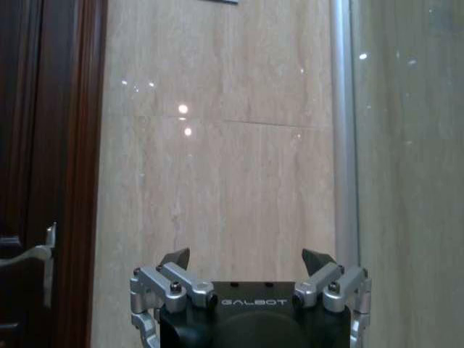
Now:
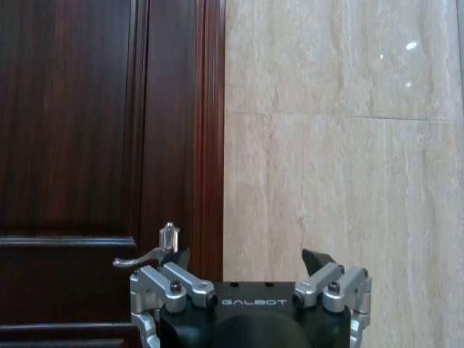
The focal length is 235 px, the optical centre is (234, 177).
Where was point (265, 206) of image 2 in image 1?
[140, 205]
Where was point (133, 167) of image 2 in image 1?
[19, 166]
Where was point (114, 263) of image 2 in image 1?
out of view
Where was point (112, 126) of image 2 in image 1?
out of view
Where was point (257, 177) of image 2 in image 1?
[133, 177]
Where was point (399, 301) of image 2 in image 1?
hidden
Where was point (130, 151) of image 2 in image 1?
[18, 150]
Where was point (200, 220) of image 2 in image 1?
[69, 218]
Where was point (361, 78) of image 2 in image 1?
[240, 86]
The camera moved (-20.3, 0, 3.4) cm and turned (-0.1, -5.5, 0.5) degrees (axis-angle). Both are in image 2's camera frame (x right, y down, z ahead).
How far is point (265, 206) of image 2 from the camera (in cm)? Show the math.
Match in image 1: (140, 205)
Lens distortion: small, but non-square pixels can throw off triangulation
Depth ≈ 45.2 cm
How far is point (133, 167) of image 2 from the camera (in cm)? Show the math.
Match in image 1: (19, 166)
Lens distortion: small
Without the rotation = (19, 166) rotated by (0.1, 5.5, -0.5) degrees = (57, 168)
Parallax in x = 57 - 133 = -76 px
Pixels from centre = 57 - 234 = -177 px
Depth = (focal length · move right - pixels from centre · move ahead) / parallax = (235 · (-20.3) - (-177) · 3.4) / (-76) = (-4770.5 - (-601.8)) / (-76) = -4168.7 / (-76) = 54.9 cm
